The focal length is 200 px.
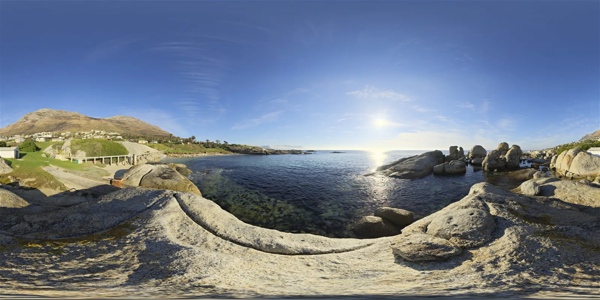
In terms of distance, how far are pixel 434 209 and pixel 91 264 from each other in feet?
78.8

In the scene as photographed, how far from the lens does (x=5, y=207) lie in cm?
1113

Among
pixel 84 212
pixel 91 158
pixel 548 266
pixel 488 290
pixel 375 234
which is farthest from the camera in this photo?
pixel 91 158

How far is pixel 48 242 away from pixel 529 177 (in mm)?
47341

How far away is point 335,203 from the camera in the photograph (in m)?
21.4

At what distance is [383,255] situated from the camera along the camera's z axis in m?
7.49

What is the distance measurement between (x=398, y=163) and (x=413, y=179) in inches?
319

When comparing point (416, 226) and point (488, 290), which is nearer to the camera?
point (488, 290)

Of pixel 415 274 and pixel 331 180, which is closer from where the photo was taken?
pixel 415 274

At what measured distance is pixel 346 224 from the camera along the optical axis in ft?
52.0

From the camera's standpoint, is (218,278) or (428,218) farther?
(428,218)

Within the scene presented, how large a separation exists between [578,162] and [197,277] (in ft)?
172

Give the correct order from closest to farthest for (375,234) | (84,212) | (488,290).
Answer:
(488,290)
(84,212)
(375,234)

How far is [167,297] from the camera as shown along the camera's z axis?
4020 mm

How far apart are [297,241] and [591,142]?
109039 millimetres

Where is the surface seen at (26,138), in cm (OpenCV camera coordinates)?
(-11008, -445, 7906)

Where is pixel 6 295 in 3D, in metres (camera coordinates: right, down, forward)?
(-5.51, 2.73, 3.69)

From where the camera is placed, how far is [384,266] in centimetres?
655

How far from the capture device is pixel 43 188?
16.7 meters

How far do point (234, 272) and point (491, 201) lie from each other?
43.2 ft

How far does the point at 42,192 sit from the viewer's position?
15938 millimetres

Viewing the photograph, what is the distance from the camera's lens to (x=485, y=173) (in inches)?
1526

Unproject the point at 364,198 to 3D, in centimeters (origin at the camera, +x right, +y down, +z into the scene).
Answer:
(764, 581, 2338)
